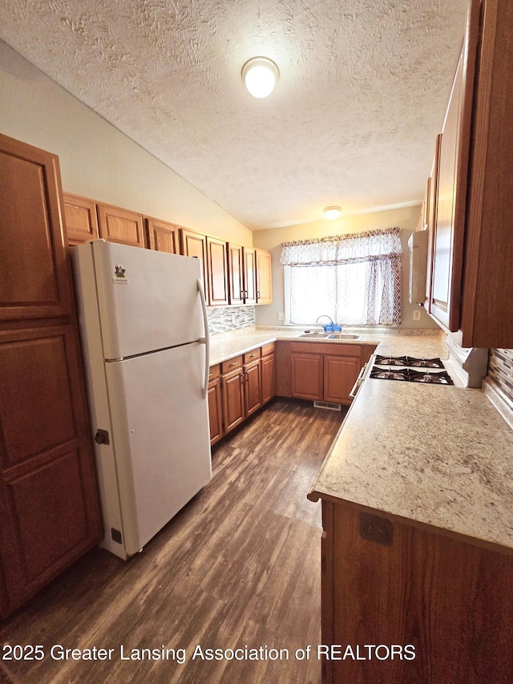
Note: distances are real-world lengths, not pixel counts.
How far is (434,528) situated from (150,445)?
131 centimetres

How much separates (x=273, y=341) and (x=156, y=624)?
2653mm

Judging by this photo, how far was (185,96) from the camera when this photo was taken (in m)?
1.62

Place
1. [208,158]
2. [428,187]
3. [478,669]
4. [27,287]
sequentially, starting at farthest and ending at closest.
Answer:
[208,158] > [428,187] > [27,287] > [478,669]

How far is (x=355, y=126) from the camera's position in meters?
1.90

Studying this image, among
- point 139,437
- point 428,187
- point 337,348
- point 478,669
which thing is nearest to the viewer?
point 478,669

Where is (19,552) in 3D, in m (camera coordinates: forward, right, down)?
(1.15, -1.00, 0.89)

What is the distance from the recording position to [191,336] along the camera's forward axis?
68.4 inches

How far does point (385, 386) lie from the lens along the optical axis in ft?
5.12

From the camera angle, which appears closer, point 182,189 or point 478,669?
point 478,669

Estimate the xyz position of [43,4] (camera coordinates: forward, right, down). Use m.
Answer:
(1.14, -0.90, -1.42)

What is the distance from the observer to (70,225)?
59.3 inches

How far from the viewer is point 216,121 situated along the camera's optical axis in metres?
1.83

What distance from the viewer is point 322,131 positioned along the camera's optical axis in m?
1.95

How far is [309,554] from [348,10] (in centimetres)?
260

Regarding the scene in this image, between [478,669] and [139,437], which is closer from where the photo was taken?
[478,669]

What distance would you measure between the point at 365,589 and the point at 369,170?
291 cm

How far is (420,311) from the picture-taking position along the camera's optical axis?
10.5 feet

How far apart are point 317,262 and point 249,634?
140 inches

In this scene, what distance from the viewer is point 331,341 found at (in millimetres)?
3148

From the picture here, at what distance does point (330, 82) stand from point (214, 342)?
8.01 ft

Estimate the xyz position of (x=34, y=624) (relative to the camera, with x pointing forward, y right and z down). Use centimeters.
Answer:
(117, -96, 122)

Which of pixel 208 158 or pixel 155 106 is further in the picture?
pixel 208 158
